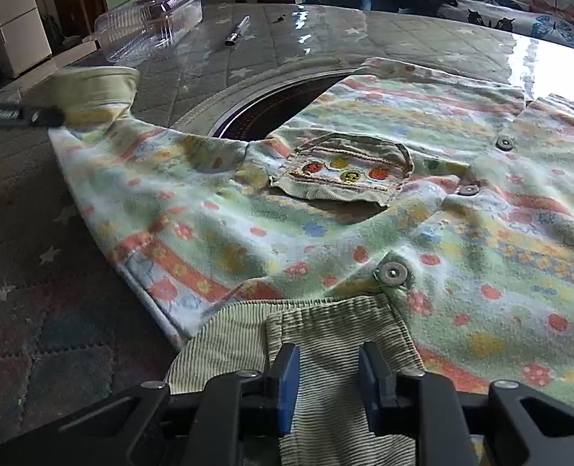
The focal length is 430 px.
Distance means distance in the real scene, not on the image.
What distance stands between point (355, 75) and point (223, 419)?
0.361m

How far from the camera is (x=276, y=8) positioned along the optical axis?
654mm

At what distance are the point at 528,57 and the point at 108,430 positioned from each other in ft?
1.678

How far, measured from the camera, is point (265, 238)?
0.226 meters

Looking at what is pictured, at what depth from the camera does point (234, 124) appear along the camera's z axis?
1.140ft

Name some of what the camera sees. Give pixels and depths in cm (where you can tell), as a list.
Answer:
- table [356, 33]: 49.4 cm
- patterned shirt [500, 223]: 20.7 cm
- sleeve cuff [98, 93]
- corduroy collar [328, 343]: 15.2 cm

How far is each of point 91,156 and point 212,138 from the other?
93mm

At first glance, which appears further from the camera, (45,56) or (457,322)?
(45,56)

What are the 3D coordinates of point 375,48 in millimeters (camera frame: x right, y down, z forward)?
(95, -209, 442)

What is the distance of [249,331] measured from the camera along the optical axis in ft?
0.523

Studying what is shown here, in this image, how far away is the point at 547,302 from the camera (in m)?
0.161

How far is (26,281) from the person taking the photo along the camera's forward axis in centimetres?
23.8

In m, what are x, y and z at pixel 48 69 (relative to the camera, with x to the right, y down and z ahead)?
(-2.287, -1.549, 3.368)

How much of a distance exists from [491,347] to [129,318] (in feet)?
0.557

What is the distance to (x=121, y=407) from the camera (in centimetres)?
7.8

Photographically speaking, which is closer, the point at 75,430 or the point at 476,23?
the point at 75,430

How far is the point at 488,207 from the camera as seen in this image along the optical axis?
0.707 ft

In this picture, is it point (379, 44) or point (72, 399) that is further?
point (379, 44)
